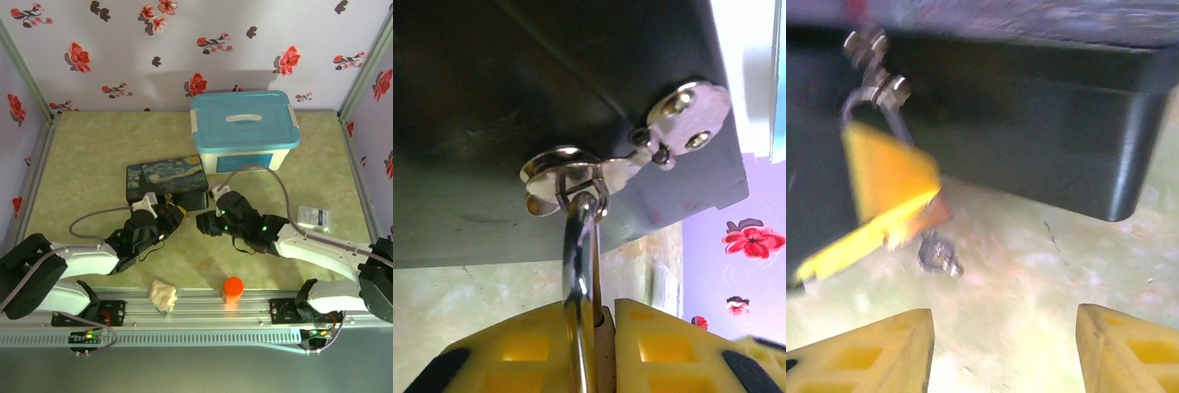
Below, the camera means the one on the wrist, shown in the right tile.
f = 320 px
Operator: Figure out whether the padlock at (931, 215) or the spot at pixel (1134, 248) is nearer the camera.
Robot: Closer: the padlock at (931, 215)
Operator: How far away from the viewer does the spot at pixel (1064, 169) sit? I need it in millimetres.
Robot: Somewhere near 139 millimetres.
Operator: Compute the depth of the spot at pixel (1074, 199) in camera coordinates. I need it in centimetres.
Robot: Looks like 14.9 centimetres.
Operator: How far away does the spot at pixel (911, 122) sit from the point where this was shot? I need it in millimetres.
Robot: Looks like 164 millimetres.
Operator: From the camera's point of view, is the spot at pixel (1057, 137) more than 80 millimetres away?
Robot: Yep.
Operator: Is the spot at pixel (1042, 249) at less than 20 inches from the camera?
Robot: Yep.
